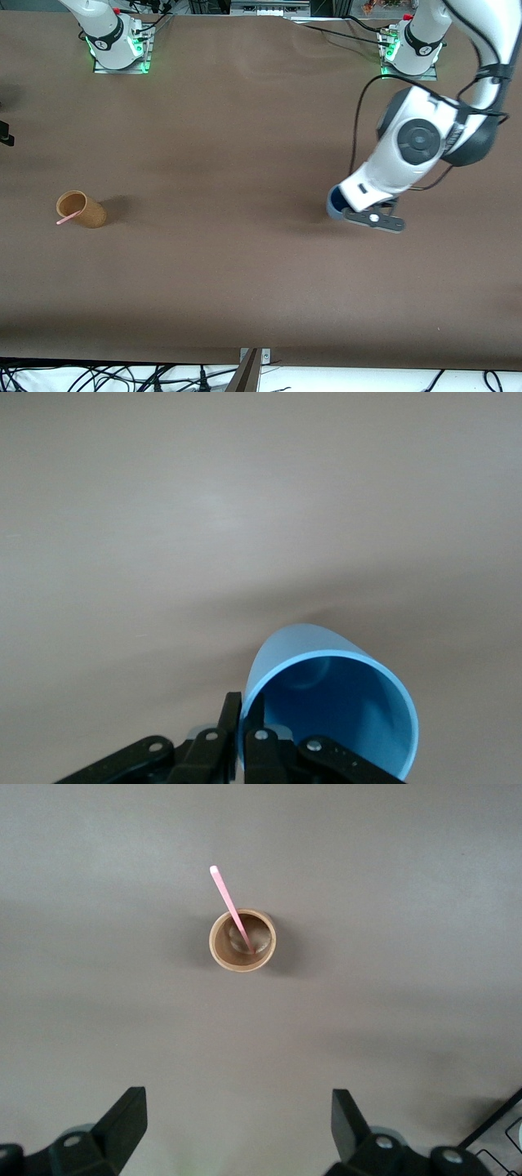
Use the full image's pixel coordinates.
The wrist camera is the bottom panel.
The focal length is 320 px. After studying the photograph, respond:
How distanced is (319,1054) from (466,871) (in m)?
0.371

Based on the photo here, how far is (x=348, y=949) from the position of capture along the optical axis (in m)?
0.511

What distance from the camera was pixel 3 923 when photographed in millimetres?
536

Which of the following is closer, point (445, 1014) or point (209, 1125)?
point (445, 1014)

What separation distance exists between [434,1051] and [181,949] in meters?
0.469

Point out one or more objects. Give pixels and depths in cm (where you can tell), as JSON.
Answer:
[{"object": "pale-pink chopstick", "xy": [231, 909], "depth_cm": 37.1}, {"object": "tan cup", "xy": [242, 941]}]

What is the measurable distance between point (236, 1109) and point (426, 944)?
442 millimetres

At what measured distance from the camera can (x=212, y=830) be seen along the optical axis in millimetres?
483

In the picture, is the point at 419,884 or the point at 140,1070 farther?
the point at 140,1070

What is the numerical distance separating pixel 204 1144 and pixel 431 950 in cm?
54.6

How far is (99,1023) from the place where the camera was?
0.569 m

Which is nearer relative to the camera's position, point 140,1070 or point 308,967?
point 308,967

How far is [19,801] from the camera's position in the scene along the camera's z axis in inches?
19.27

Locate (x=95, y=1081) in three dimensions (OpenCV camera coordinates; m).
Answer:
(-0.319, 0.191, 0.597)

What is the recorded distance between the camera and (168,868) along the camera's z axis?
500 millimetres

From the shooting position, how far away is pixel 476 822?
0.458 meters

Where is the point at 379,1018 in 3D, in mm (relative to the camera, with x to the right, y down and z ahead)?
(198, 64, 535)

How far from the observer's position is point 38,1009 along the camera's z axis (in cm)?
56.9
